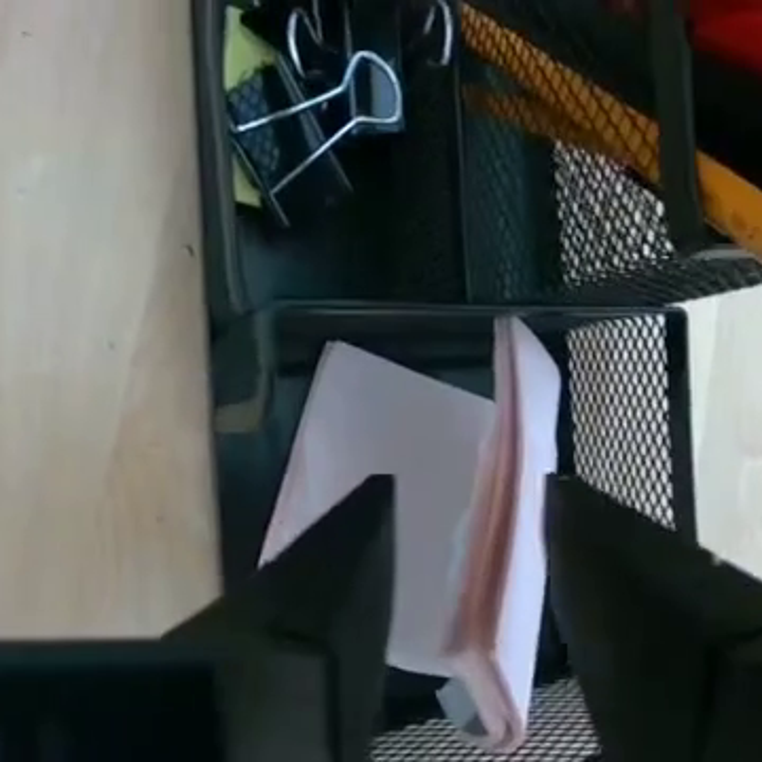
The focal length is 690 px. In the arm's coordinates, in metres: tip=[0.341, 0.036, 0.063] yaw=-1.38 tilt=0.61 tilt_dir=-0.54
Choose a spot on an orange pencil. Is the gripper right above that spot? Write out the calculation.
Orange pencil: at (737, 212)
Where the gripper would land: (338, 479)
Error right in the image ~ 0.027 m
Error up in the image ~ 0.042 m
Image right, in the arm's axes = (cos(yaw), sin(yaw)) = (cos(-1.38), sin(-1.38)) = (0.190, -0.982)
Image up, in the arm's axes = (-sin(yaw), cos(yaw)) = (0.982, 0.190)
Move = error right * image right + error up * image up = 0.027 * (0.190, -0.982) + 0.042 * (0.982, 0.190) = (0.046, -0.019) m
Goal = tip + move = (0.341, 0.036) + (0.046, -0.019) = (0.387, 0.017) m
Length of the move = sqrt(0.046**2 + (-0.019)**2) = 0.050 m
Lined up (within 0.02 m)? 0.050 >= 0.02, so no
